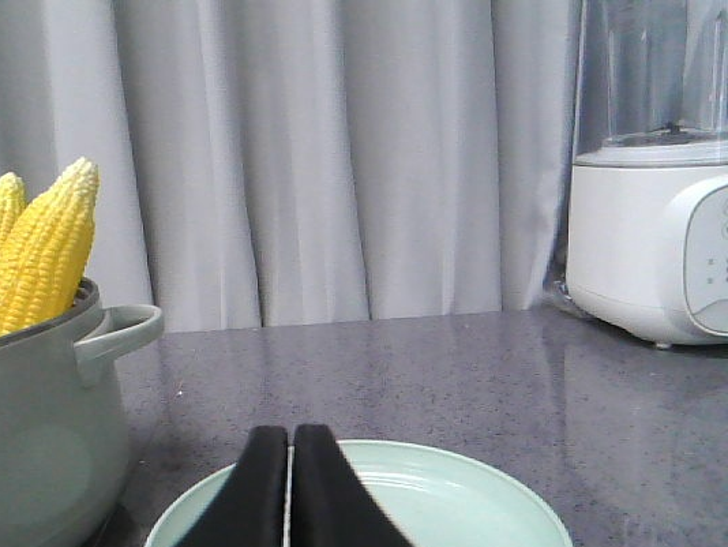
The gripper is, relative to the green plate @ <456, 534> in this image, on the left.
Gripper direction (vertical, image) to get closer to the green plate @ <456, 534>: down.
